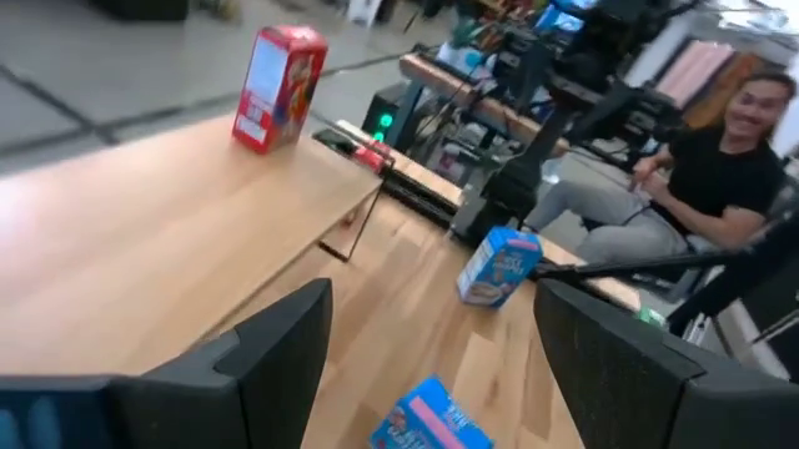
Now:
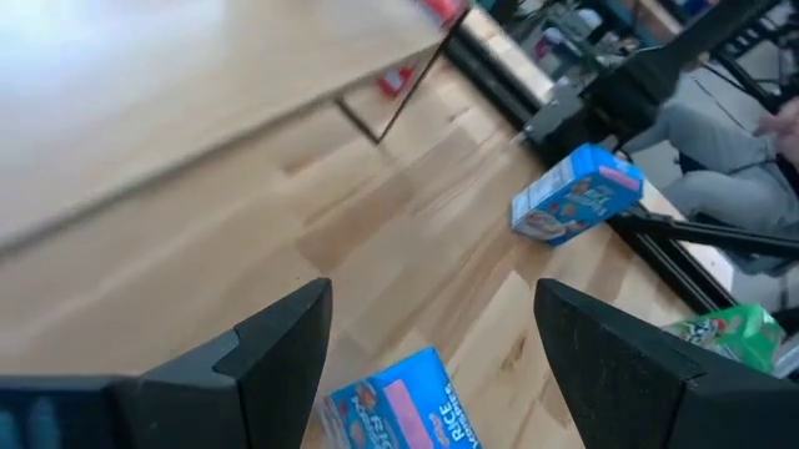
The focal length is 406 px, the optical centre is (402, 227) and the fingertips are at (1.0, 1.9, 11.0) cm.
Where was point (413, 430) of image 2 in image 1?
[435, 425]
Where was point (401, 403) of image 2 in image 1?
[423, 410]
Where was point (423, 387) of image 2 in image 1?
[434, 397]
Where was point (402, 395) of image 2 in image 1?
[422, 406]
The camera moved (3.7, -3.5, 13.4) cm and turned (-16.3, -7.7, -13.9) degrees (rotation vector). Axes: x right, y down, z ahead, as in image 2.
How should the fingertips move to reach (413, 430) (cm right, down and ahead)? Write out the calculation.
Match in image 1: (435, 425)
Lens distortion: small
With the camera's turn undone = (435, 425) rotated by (16.3, 7.7, 13.9) degrees = (453, 307)
Disparity in y = 307 − 430 = -123 px
Pixels from centre = 307 − 227 = 80 px
Depth = (focal length × move down − pixels from centre × move ahead) / disparity = (406 × (-3.5) − 80 × 13.4) / (-123) = (-1421 − 1072) / (-123) = -2493 / (-123) = 20.3 cm
Right of the camera = (x − centre x) × depth / focal length = (413 − 402) × 20.3 / 406 = 0.6 cm
Down from the camera = (y − centre y) × depth / focal length = (430 − 227) × 20.3 / 406 = 10.2 cm
From the fingertips = (right, down, depth) − fingertips = (0.6, 10.2, 20.3) − (1.0, 1.9, 11.0) = (-0.4, 8.3, 9.3) cm
Between the fingers? no
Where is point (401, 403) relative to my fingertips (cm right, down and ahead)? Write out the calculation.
Match in image 1: (423, 410)
Lens distortion: small
With the camera's turn undone = (423, 410) rotated by (16.3, 7.7, 13.9) degrees = (446, 292)
Disparity in y = 292 − 403 = -111 px
Pixels from centre = 292 − 227 = 65 px
Depth = (focal length × move down − pixels from centre × move ahead) / disparity = (406 × (-3.5) − 65 × 13.4) / (-111) = (-1421 − 871) / (-111) = -2292 / (-111) = 20.6 cm
Right of the camera = (x − centre x) × depth / focal length = (401 − 402) × 20.6 / 406 = -0.1 cm
Down from the camera = (y − centre y) × depth / focal length = (403 − 227) × 20.6 / 406 = 8.9 cm
From the fingertips = (right, down, depth) − fingertips = (-0.1, 8.9, 20.6) − (1.0, 1.9, 11.0) = (-1.1, 7.0, 9.6) cm
Between the fingers? no
